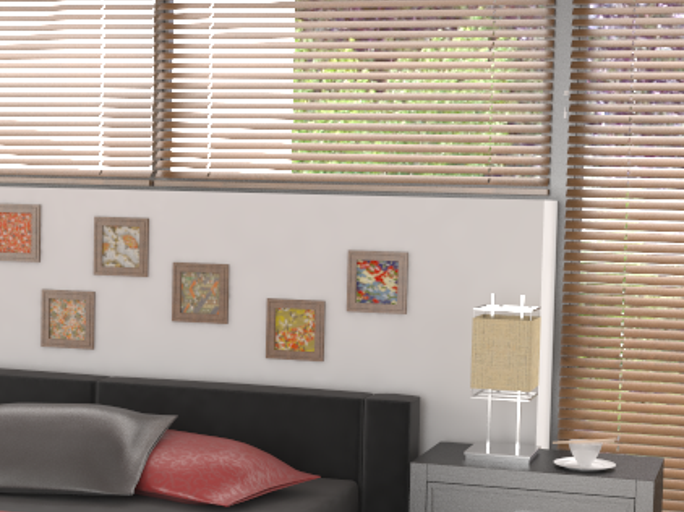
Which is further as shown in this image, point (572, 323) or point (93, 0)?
point (93, 0)

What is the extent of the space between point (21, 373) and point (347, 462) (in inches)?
46.5

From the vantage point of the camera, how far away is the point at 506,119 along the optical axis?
4802mm

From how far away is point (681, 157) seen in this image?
4.71m

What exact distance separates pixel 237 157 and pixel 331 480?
4.11ft

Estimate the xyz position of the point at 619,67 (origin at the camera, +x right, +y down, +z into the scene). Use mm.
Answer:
(904, -614, 4686)

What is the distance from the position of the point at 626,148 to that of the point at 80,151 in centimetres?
197

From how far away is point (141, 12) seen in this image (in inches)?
206

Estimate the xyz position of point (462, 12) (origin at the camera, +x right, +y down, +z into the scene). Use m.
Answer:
(0.41, -0.82, 4.84)

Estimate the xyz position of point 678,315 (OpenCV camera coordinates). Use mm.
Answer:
(1093, 193, 4663)

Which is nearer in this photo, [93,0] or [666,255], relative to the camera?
[666,255]

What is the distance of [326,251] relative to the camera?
4.71m

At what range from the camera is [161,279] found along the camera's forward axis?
4.88m

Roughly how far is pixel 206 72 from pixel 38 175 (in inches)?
29.7

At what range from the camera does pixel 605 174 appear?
4715mm

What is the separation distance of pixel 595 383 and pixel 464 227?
70 centimetres

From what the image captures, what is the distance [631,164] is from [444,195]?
0.64 m

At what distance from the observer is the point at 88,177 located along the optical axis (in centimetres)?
528

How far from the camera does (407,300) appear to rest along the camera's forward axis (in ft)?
15.2

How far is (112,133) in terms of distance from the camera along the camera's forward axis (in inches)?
206
